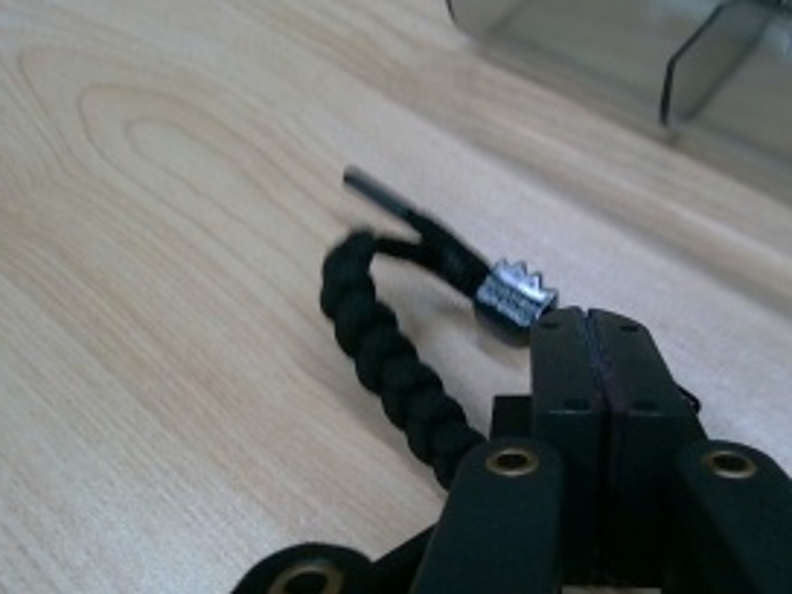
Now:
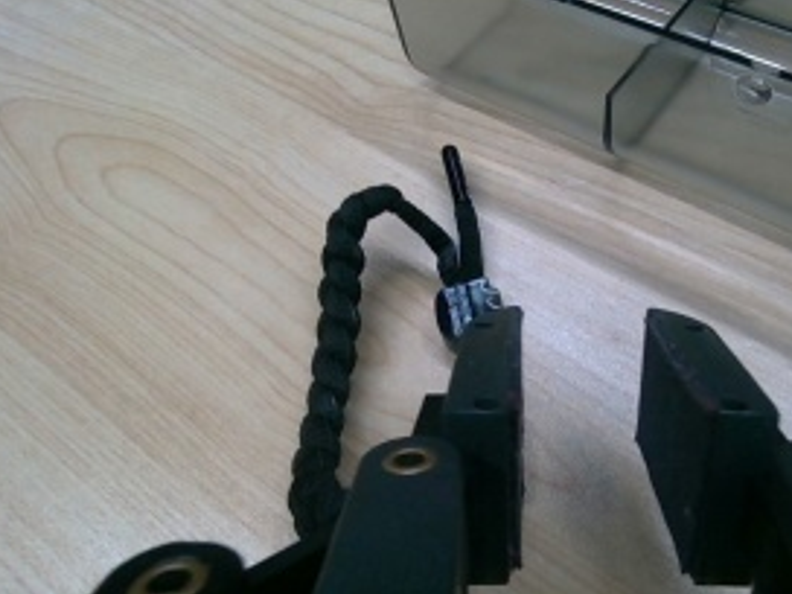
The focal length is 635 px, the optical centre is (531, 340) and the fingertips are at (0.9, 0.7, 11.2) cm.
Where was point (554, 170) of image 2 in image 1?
[603, 144]
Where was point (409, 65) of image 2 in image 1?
[452, 26]
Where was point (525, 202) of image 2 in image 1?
[570, 176]
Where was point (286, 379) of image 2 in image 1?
[309, 352]
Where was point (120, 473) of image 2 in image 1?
[131, 441]
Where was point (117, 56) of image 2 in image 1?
[147, 7]
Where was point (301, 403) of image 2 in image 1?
[324, 378]
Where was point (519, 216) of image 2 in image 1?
[563, 191]
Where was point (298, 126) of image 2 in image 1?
[331, 87]
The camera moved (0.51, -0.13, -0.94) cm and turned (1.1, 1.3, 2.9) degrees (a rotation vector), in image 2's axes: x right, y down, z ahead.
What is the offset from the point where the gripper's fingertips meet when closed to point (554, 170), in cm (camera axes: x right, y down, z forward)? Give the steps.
Same point in image 1: (603, 144)
Lens distortion: small
With the camera's turn undone = (603, 144) rotated by (-1.1, -1.3, -2.9) degrees = (578, 155)
Shift in x = 578 - 554 = 24 px
Pixels from centre = 578 - 531 = 47 px
Depth = (focal length * move right - pixels from centre * move ahead) / shift = (635 * 0.51 - 47 * (-0.94)) / 24 = (323.85 - (-44.18)) / 24 = 368.03 / 24 = 15.3 cm
Right of the camera = (x - centre x) * depth / focal length = (554 - 531) * 15.3 / 635 = 0.6 cm
Down from the camera = (y - centre y) * depth / focal length = (170 - 340) * 15.3 / 635 = -4.1 cm
Offset = (right, down, depth) - fingertips = (0.6, -4.1, 15.3) - (0.9, 0.7, 11.2) = (-0.3, -4.8, 4.1) cm
Would the fingertips close on that exact spot? no
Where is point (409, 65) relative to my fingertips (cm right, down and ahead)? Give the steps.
Same point in image 1: (452, 26)
Lens distortion: small
With the camera's turn undone = (452, 26) rotated by (-1.1, -1.3, -2.9) degrees = (423, 45)
Shift in y = 45 - 65 = -20 px
Pixels from centre = 45 - 340 = -295 px
Depth = (focal length * move down - pixels from centre * move ahead) / shift = (635 * (-0.13) - (-295) * (-0.94)) / (-20) = (-82.55 - 277.3) / (-20) = -359.85 / (-20) = 18.0 cm
Right of the camera = (x - centre x) * depth / focal length = (409 - 531) * 18.0 / 635 = -3.5 cm
Down from the camera = (y - centre y) * depth / focal length = (65 - 340) * 18.0 / 635 = -7.8 cm
Offset = (right, down, depth) - fingertips = (-3.5, -7.8, 18.0) - (0.9, 0.7, 11.2) = (-4.4, -8.5, 6.8) cm
Would the fingertips close on that exact spot? no
